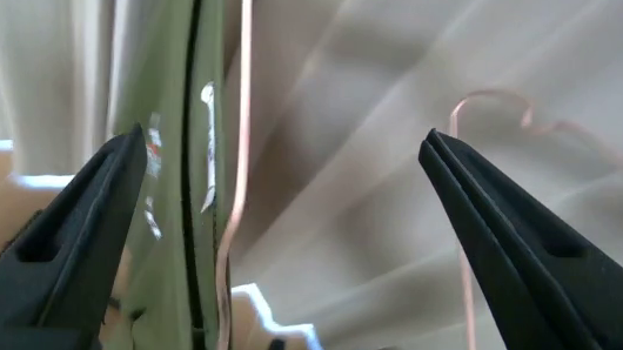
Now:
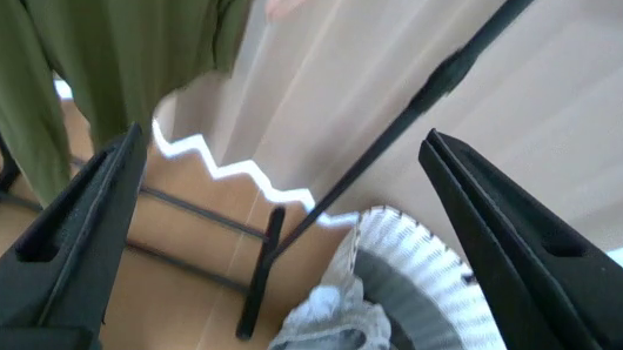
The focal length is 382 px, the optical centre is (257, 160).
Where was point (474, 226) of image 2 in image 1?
on the gripper
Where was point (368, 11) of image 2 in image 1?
[412, 207]
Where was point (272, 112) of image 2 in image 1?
[285, 254]
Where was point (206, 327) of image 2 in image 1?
out of view
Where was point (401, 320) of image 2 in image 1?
out of view
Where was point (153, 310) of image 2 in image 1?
out of view
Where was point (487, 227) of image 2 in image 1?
on the gripper
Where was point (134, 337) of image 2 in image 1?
out of view
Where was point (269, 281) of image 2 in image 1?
out of view
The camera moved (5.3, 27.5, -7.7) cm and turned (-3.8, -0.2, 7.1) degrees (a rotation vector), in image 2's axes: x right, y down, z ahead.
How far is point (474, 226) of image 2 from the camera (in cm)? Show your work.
In image 1: it moves with the camera, so can't triangulate
Depth by eye ≈ 12.8 cm
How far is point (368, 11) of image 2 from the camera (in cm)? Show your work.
In image 1: (412, 207)
Lens distortion: small
With the camera's turn undone = (412, 207) rotated by (3.8, 0.2, -7.1) degrees = (416, 162)
Disparity in y = 162 - 11 = 151 px
Pixels from centre = 162 - 160 = 2 px
Depth = (focal length * move down - pixels from centre * move ahead) / disparity = (382 * 27.5 - 2 * (-7.7)) / 151 = (10505 - (-15.4)) / 151 = 10520.4 / 151 = 69.7 cm
